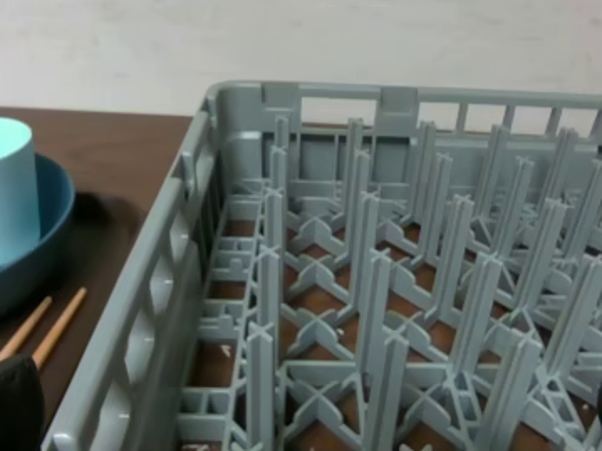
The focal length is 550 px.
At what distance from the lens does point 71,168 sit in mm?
504

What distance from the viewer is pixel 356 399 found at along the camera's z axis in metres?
0.285

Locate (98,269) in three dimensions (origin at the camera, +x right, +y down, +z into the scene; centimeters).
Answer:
(-13.9, 3.0, 38.2)

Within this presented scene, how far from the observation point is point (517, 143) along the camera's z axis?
431mm

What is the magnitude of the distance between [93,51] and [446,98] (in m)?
0.381

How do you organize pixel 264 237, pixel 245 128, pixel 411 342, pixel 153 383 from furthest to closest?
pixel 245 128 > pixel 264 237 > pixel 411 342 > pixel 153 383

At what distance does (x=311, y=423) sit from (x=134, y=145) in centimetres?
37.0

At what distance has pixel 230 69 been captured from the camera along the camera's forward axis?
57.9 cm

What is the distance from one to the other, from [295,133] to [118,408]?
27.4 cm

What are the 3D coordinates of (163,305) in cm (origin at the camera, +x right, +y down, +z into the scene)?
(-6.5, 3.8, 26.3)

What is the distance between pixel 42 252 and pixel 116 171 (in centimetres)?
17.5

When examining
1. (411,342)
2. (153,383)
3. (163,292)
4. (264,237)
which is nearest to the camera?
(153,383)

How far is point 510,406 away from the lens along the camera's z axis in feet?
0.781

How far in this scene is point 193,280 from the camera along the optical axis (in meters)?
0.321

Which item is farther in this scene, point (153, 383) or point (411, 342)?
point (411, 342)

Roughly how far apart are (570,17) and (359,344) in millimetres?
428

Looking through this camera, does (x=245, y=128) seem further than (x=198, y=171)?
Yes

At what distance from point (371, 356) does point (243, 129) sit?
0.721ft

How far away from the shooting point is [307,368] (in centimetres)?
29.4

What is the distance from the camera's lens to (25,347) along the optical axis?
31.9 cm

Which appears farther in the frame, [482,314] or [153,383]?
[482,314]

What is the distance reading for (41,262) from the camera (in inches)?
13.45

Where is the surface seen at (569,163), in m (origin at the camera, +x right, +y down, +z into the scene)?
(0.208, -0.048, 0.409)
